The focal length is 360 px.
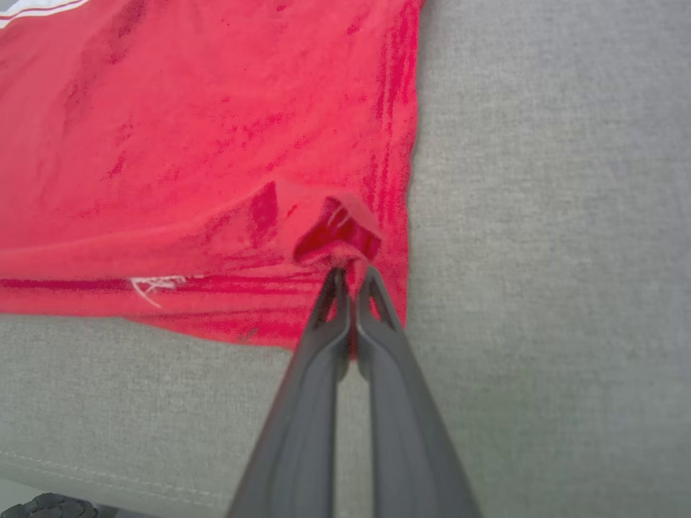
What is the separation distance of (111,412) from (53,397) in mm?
38

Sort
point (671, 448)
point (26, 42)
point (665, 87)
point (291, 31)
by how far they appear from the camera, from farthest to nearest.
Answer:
point (26, 42), point (291, 31), point (665, 87), point (671, 448)

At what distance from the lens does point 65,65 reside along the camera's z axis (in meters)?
0.25

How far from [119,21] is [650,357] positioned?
0.37 m

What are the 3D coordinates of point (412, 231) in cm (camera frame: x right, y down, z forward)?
(3.0, -1.2, 15.7)

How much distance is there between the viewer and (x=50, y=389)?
0.590ft

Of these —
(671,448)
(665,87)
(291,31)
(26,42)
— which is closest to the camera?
(671,448)

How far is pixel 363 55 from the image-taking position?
19.0 cm

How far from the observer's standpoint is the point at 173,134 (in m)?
0.21

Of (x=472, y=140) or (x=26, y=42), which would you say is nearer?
(x=472, y=140)

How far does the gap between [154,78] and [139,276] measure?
0.456 ft

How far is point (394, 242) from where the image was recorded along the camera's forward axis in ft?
0.51

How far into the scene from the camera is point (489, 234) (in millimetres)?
149

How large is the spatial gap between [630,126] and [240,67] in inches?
8.25

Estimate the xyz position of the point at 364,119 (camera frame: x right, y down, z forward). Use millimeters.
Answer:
(10, -71, 178)

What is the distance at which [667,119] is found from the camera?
14.8cm

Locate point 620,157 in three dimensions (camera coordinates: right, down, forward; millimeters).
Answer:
(119, -44, 147)

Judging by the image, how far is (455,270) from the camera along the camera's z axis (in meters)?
0.15

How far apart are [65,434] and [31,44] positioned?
31.8 centimetres

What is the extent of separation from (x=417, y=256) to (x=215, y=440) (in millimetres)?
120

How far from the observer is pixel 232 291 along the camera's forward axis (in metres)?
0.17

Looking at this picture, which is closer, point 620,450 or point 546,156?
point 620,450
